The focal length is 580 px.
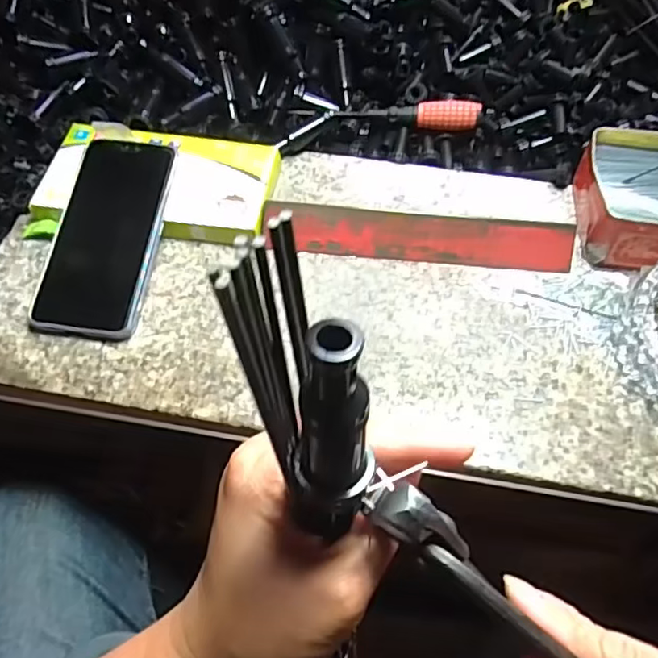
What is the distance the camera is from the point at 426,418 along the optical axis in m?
0.374

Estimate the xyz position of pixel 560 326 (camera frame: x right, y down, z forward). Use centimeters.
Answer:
(16.3, -0.1, 41.2)

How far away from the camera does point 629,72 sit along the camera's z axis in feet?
1.654

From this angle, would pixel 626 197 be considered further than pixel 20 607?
Yes

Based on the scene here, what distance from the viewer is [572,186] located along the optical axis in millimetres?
482

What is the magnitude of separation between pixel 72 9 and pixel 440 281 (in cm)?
40.4

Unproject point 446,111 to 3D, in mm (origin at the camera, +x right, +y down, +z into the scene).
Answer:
(100, -185, 498)

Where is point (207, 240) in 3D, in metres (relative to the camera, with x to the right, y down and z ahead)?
(-0.095, -0.069, 0.455)

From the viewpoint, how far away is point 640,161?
45.6cm

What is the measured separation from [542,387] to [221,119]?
355 mm

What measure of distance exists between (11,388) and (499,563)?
94.3 centimetres

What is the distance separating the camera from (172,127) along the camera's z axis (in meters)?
0.496

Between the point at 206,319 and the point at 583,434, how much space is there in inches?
10.33

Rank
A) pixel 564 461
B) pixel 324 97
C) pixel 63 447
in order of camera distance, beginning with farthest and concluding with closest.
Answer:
pixel 63 447, pixel 324 97, pixel 564 461

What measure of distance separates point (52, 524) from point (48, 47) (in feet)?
1.283

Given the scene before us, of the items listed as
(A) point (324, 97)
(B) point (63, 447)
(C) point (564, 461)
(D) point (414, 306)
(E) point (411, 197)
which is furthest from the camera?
(B) point (63, 447)

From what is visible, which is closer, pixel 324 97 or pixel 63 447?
pixel 324 97

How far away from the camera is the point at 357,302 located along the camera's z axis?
42.3 centimetres

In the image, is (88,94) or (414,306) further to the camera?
(88,94)

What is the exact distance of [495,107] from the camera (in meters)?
0.518

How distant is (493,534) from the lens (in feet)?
3.548

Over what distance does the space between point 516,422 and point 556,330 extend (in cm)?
8.1

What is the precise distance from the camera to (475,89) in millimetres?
508
